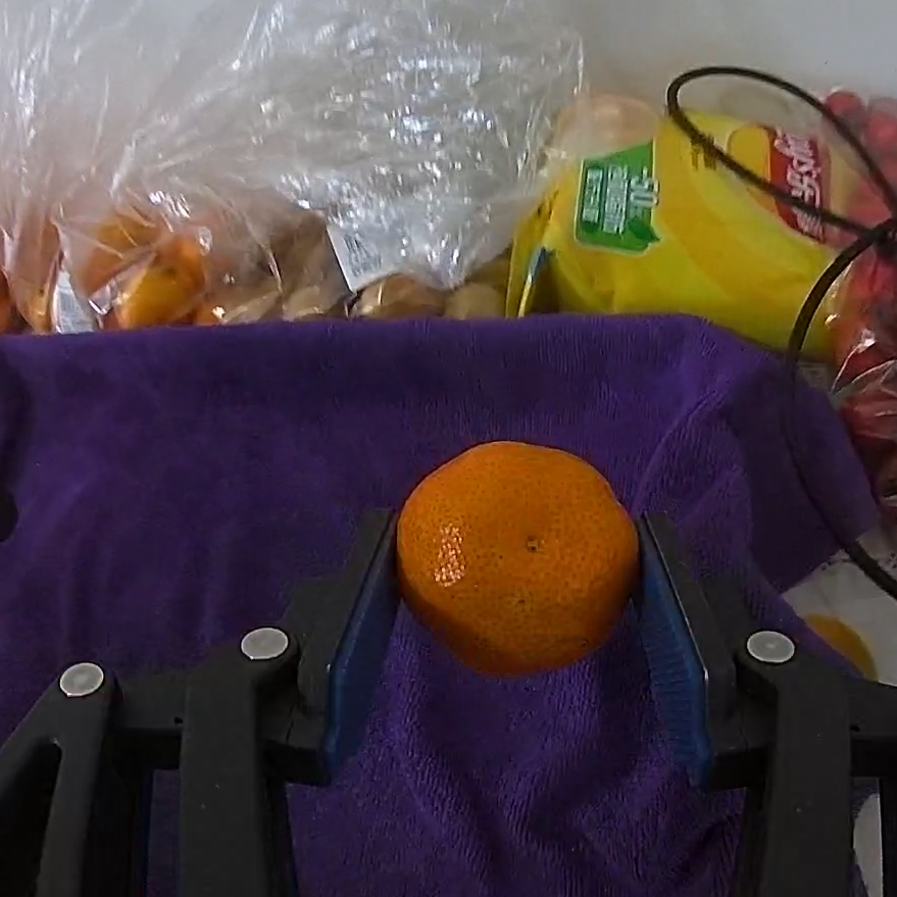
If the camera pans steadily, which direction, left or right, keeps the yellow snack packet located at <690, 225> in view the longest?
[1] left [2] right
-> 2
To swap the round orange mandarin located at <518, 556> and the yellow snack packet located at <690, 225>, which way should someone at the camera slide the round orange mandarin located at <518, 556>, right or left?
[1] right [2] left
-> 1
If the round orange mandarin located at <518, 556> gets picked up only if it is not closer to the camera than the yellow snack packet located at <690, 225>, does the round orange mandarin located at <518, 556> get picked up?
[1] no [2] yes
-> 1
